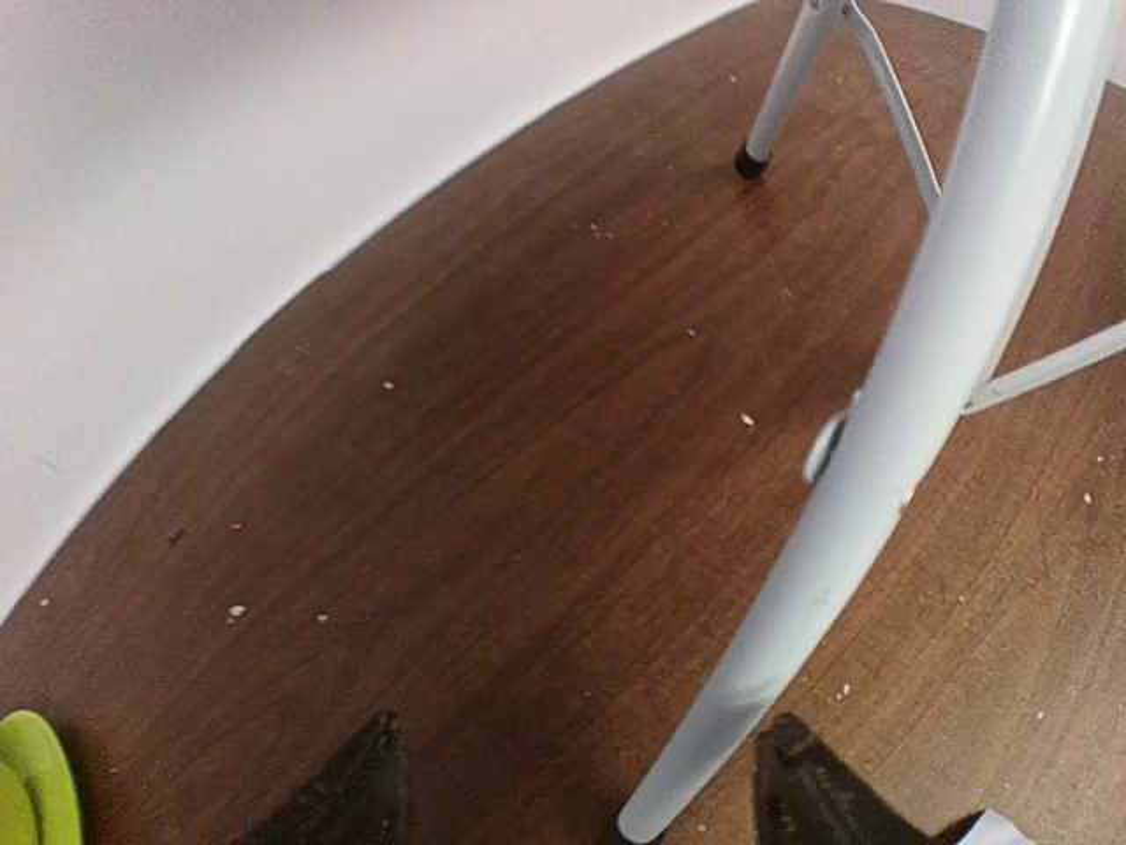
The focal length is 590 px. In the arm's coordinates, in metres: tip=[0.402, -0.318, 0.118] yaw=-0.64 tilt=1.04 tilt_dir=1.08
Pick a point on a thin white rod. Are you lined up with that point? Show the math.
Thin white rod: pixel (1023, 382)
Spot straight below the gripper: (658, 769)
Error right in the picture ≈ 0.169 m
Error up in the picture ≈ 0.128 m
Picture right, in the arm's axes = (cos(yaw), sin(yaw)) = (cos(-0.64), sin(-0.64)) = (0.802, -0.597)
Picture up, in the arm's axes = (-sin(yaw), cos(yaw)) = (0.597, 0.802)
Move = error right × picture right + error up × picture up = 0.169 × (0.802, -0.597) + 0.128 × (0.597, 0.802) = (0.212, 0.002) m
New position = tip + move = (0.402, -0.318) + (0.212, 0.002) = (0.614, -0.316) m
Length of the move = √(0.212² + 0.002²) = 0.212 m
Lined up (within 0.02 m)? 0.212 ≥ 0.02, so no
